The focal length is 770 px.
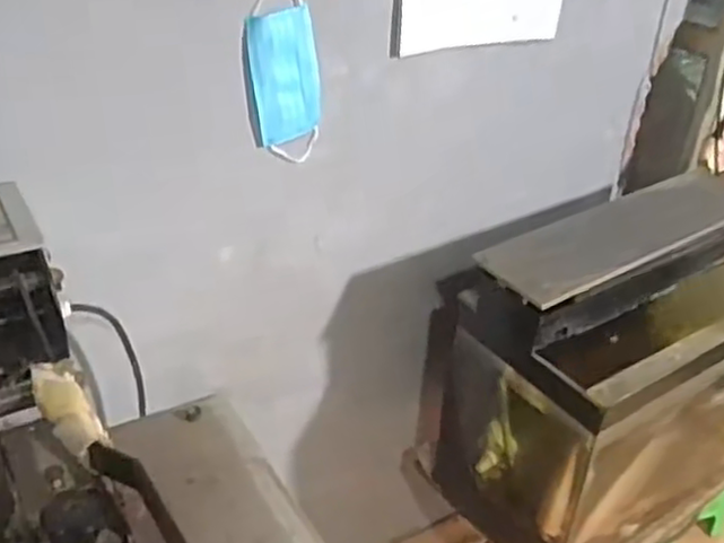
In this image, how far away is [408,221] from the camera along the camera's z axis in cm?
131.6

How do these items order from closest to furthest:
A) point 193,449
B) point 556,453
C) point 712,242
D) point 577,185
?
point 193,449 → point 556,453 → point 712,242 → point 577,185

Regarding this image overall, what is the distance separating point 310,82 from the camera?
3.421ft

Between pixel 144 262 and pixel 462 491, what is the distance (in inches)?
27.76

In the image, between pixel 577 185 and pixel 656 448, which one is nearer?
pixel 656 448

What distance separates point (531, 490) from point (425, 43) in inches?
28.39

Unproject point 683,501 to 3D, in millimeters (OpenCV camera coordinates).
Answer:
(583, 417, 1353)

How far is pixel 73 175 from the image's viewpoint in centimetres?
93.8

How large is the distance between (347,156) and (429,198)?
0.765 ft

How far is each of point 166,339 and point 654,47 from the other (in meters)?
1.058

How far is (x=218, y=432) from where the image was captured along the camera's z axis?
778mm

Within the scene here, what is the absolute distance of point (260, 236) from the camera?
44.97 inches

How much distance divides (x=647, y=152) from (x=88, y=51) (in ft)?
3.775

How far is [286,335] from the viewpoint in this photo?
3.995 feet

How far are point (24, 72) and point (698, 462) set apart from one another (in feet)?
4.200

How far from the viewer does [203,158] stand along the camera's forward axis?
104.0 centimetres

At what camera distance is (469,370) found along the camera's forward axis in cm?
126.7

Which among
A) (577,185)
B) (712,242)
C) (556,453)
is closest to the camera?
(556,453)

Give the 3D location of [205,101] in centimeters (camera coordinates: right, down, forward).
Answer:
(-20.0, -21.8, 100.3)

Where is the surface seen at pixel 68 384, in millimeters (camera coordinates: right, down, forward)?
(-253, 98, 680)

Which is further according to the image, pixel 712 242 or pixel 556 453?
pixel 712 242

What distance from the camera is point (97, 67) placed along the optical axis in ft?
2.977
